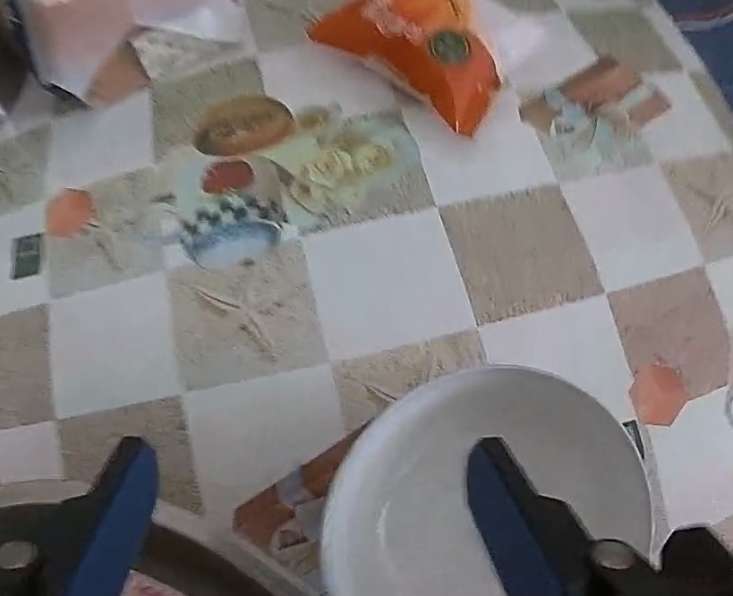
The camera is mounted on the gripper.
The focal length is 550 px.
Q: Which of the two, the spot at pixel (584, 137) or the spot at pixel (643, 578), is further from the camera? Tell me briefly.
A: the spot at pixel (584, 137)
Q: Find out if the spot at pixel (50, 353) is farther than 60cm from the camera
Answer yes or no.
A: no
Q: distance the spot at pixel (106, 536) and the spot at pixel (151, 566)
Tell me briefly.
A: The distance is about 9cm.
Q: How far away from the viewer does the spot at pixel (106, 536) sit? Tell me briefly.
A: Depth: 8cm.
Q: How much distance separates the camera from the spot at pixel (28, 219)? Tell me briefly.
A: About 26cm.
